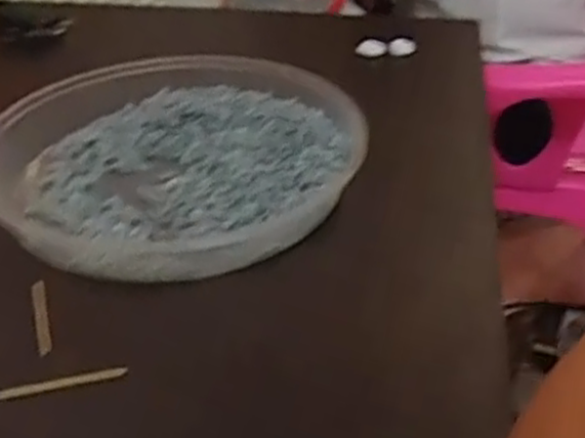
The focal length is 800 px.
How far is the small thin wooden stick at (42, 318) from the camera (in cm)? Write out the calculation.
Edges: (36, 281), (45, 355)
True size ≈ 3.9 cm
Apparent size = √((45 - 36)² + (355 - 281)²) = 75 px
Distance = focal length · true size / apparent size = 800 · 3.9 / 75 = 41.6 cm
